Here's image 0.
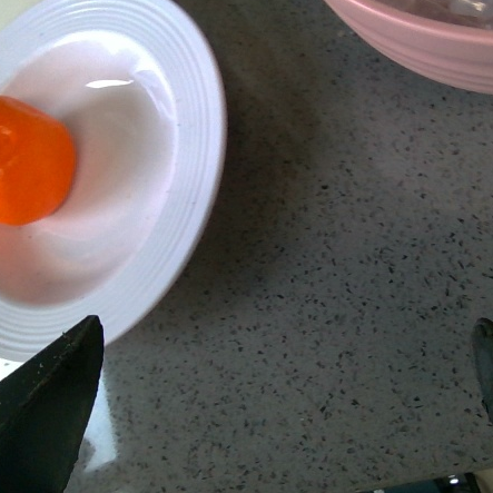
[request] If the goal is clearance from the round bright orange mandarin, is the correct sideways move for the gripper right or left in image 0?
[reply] right
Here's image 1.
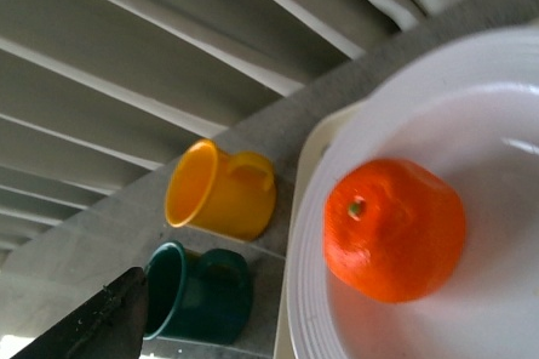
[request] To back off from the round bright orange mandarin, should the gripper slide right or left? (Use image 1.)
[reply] left
